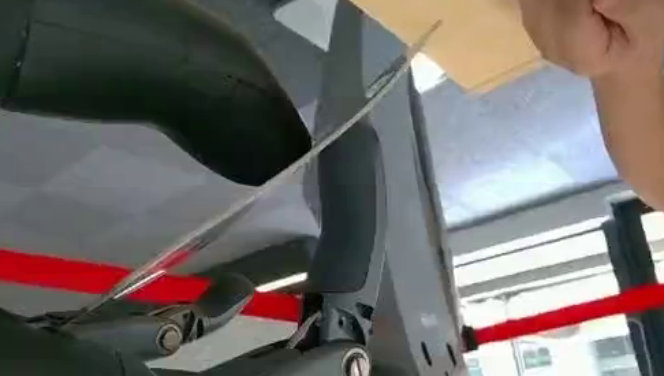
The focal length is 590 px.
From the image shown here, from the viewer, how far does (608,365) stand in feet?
10.749

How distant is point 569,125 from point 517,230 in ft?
3.577

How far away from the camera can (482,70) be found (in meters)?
0.545

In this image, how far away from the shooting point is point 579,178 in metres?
2.998

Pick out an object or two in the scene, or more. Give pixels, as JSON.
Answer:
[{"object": "thin clear sheet", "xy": [276, 181]}]

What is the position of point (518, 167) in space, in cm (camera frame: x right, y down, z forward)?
(86.2, -9.1, 278.9)

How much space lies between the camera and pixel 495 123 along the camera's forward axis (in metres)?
2.344

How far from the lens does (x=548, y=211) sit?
10.945 ft

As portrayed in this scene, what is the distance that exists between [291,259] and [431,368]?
7.585 feet

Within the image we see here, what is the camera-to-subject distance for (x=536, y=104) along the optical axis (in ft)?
7.370

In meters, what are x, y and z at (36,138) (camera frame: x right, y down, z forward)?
(-1.041, -0.173, 2.053)

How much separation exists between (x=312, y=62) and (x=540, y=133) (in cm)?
115.0

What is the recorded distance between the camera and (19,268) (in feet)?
2.423

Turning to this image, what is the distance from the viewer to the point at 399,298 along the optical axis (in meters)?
1.150

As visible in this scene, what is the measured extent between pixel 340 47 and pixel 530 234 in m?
2.313
